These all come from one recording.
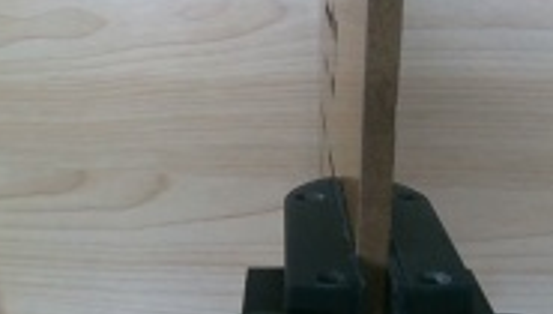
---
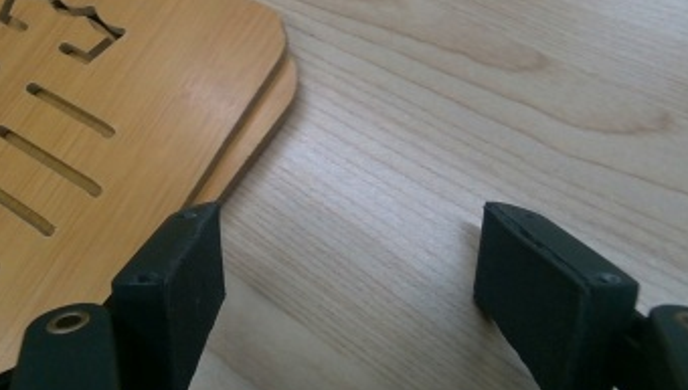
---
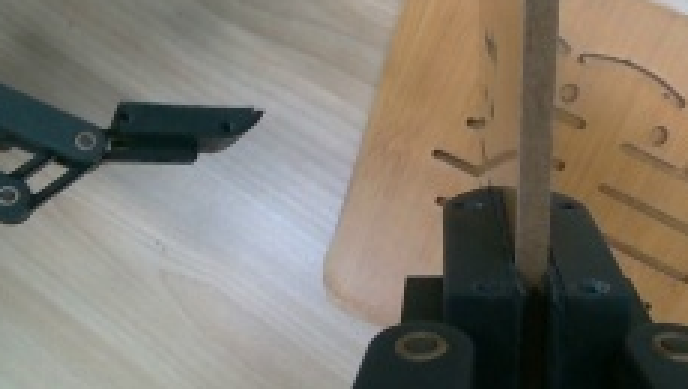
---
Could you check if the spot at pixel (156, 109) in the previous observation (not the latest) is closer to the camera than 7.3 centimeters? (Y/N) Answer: N
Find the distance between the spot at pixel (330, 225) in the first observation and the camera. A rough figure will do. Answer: about 9 centimeters
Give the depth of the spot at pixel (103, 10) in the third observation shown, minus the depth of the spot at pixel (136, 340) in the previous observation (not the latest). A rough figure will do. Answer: 21 centimeters
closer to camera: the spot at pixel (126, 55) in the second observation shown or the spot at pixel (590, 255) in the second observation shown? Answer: the spot at pixel (590, 255) in the second observation shown
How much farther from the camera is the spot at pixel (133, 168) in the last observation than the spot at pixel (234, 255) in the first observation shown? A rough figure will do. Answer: 4 centimeters
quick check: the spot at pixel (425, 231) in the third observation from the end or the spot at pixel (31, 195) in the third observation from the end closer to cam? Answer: the spot at pixel (425, 231) in the third observation from the end
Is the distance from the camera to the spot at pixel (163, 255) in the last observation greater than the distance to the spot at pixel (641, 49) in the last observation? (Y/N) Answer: Y
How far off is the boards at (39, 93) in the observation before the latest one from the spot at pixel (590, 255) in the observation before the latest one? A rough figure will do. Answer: about 15 centimeters
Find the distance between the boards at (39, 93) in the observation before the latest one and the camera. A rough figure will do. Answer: about 13 centimeters
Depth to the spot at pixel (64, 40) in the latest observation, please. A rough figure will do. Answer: about 28 centimeters
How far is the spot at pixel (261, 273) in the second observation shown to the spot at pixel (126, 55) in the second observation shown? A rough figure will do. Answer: about 8 centimeters
